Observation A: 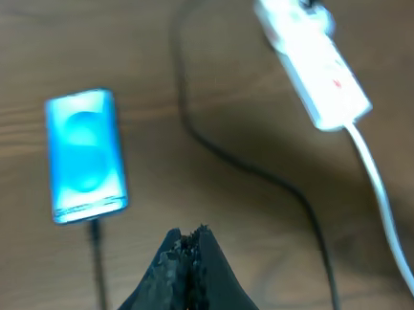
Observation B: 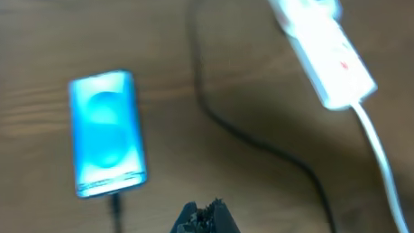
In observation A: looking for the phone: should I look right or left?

left

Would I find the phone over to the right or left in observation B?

left

